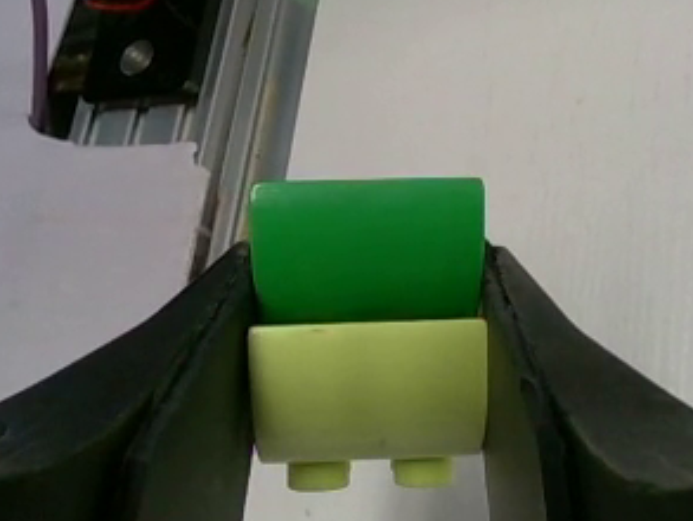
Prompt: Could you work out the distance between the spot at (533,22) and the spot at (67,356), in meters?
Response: Going straight from the spot at (533,22) to the spot at (67,356) covers 0.259 m.

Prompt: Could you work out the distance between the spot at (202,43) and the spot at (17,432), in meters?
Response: Going straight from the spot at (202,43) to the spot at (17,432) covers 0.405 m.

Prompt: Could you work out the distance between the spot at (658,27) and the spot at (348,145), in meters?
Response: Going straight from the spot at (658,27) to the spot at (348,145) covers 0.142 m.

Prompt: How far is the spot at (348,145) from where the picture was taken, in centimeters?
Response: Relative to the camera, the spot at (348,145) sits at a depth of 41.2 cm.

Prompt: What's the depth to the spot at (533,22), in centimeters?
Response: The distance between the lens and the spot at (533,22) is 38.8 cm.

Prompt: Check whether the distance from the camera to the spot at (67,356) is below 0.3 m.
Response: no

